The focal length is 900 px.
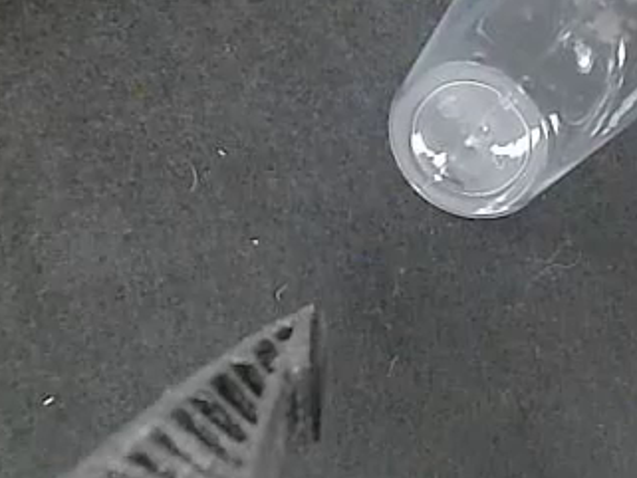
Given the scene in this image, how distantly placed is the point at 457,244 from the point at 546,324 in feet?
0.088

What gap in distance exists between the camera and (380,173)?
201 mm

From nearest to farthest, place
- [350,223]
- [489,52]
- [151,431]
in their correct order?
1. [151,431]
2. [489,52]
3. [350,223]

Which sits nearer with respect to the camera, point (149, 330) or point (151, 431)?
point (151, 431)

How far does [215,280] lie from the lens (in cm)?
19.0

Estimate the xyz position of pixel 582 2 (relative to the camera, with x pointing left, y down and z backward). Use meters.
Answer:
(-0.038, -0.034, -0.126)

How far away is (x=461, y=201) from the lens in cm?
19.3

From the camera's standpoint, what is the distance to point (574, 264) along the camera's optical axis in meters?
0.204

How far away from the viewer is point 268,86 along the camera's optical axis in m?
0.202

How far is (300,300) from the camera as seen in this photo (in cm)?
19.2

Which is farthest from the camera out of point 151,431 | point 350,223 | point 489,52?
point 350,223

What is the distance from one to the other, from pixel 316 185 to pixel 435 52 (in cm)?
4.2

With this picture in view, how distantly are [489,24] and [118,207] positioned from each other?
87 mm

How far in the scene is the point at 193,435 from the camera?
0.105m

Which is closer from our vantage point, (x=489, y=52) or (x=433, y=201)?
(x=489, y=52)

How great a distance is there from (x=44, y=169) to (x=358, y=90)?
6.9cm

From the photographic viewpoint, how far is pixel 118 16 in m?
0.200

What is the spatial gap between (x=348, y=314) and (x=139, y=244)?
4.5 centimetres

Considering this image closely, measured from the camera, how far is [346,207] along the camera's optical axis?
0.198m

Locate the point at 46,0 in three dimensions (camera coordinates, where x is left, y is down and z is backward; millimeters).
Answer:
(58, -51, -198)

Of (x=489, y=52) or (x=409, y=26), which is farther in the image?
(x=409, y=26)

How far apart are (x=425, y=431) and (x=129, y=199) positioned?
3.08 inches

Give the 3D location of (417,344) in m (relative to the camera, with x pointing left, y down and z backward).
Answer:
(-0.021, 0.023, -0.194)
